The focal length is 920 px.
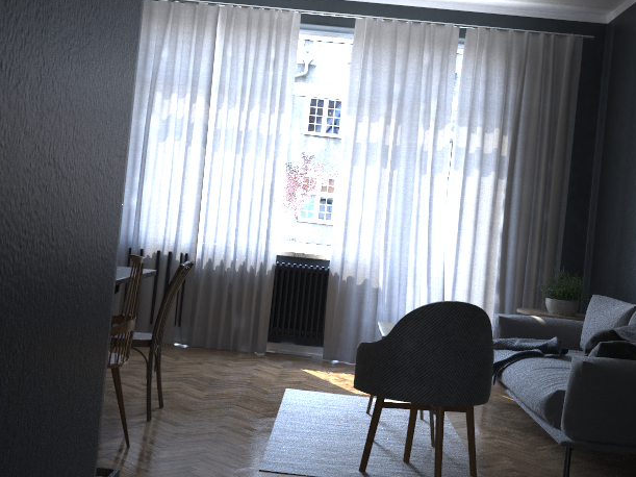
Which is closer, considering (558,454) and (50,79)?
(50,79)

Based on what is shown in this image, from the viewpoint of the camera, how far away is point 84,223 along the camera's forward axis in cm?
175

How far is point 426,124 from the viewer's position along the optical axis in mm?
7335

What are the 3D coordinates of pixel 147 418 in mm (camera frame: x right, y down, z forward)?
(-868, 911, 4714)

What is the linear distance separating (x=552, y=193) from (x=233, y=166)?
100 inches

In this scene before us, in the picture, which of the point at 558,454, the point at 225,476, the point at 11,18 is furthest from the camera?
the point at 558,454

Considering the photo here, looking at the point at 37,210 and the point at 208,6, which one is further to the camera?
the point at 208,6

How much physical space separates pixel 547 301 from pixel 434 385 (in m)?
2.88

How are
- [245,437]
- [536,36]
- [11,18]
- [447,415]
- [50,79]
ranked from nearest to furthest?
[11,18] < [50,79] < [245,437] < [447,415] < [536,36]

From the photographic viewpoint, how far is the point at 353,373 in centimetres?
693

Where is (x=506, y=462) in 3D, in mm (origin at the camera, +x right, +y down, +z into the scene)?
(927, 1103, 4595)

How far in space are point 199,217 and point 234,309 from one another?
80 centimetres

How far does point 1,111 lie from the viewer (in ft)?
4.18

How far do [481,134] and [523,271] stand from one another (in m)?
1.13

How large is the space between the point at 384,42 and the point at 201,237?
7.09 ft

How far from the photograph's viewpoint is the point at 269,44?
7.37m

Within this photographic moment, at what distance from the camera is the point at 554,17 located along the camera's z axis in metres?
7.52

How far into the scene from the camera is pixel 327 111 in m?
7.80

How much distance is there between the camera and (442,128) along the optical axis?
735 centimetres

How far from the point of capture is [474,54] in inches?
291

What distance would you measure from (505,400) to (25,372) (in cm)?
530

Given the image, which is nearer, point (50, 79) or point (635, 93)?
point (50, 79)

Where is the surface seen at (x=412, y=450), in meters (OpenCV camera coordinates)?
(0.47, 1.05, 4.64)
